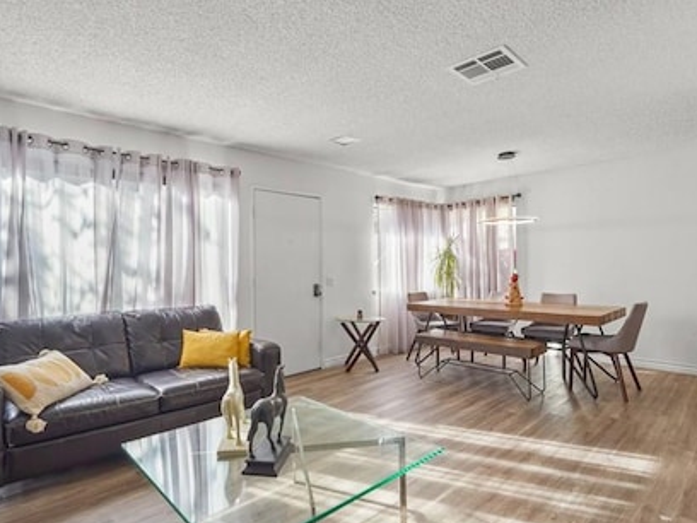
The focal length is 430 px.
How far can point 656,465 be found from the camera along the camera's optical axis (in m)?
2.67

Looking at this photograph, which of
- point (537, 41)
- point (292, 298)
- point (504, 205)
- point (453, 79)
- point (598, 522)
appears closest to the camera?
point (598, 522)

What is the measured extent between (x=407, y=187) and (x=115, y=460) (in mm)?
5095

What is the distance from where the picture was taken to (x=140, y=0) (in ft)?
6.42

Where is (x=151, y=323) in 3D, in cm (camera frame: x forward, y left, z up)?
(332, 157, -50)

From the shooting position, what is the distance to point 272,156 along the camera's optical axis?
4767 mm

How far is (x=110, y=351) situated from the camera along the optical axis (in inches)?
120

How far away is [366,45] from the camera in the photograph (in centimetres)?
244

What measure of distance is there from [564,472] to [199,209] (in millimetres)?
3444

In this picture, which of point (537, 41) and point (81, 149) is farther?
point (81, 149)

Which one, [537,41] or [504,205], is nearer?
[537,41]

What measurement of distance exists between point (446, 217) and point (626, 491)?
4.77 meters

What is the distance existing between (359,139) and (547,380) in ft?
10.3

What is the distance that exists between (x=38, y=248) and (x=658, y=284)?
6142mm

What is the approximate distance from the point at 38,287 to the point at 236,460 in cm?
227

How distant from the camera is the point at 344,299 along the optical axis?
5.54 m

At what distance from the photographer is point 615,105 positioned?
351 centimetres

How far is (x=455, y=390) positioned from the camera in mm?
4212

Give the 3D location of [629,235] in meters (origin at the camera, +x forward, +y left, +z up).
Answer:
(5.28, -3.28, 0.30)

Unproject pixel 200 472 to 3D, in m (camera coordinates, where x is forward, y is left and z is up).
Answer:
(1.71, 0.61, -0.86)

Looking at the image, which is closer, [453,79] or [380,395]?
[453,79]

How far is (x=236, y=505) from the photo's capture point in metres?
1.49

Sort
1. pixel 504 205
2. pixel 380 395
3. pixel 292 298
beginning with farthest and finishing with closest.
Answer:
pixel 504 205, pixel 292 298, pixel 380 395
